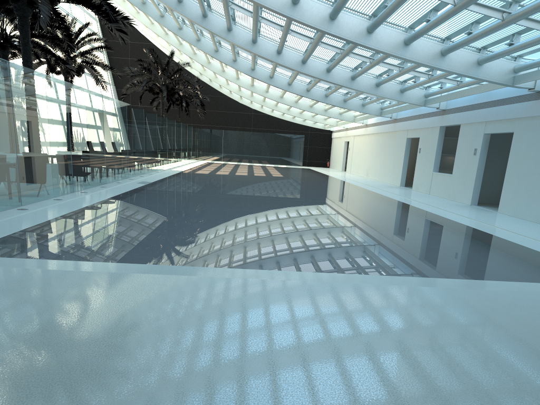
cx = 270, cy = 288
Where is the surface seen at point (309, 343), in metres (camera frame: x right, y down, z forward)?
(0.30, 0.43, 3.52)

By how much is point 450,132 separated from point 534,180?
8579 millimetres

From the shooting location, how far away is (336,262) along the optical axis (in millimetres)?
6368

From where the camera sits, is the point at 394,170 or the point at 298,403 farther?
the point at 394,170

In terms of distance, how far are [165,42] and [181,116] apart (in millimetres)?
8025

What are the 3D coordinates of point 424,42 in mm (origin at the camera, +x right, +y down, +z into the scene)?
(3755, -5979, 11193)

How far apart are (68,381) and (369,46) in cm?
1118

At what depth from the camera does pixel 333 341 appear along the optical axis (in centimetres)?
359

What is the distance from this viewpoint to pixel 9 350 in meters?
3.10

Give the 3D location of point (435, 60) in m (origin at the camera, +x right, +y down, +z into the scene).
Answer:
(4.08, -5.59, 11.32)

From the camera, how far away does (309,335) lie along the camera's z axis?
3.67 meters

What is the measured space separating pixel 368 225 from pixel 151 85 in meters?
24.0

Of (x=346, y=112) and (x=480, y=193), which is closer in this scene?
(x=480, y=193)

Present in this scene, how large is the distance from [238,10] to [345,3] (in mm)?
5110

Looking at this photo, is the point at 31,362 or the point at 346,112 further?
the point at 346,112

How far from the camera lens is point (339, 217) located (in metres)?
10.8

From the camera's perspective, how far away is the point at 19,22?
36.6ft

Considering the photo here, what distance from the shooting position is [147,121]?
66.0 feet

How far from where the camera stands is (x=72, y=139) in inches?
459

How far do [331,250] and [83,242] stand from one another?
3671 millimetres

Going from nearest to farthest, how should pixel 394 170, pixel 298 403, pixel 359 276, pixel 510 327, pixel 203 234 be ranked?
1. pixel 298 403
2. pixel 510 327
3. pixel 359 276
4. pixel 203 234
5. pixel 394 170

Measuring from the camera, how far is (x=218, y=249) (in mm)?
6681

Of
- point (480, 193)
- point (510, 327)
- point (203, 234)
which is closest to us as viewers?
point (510, 327)
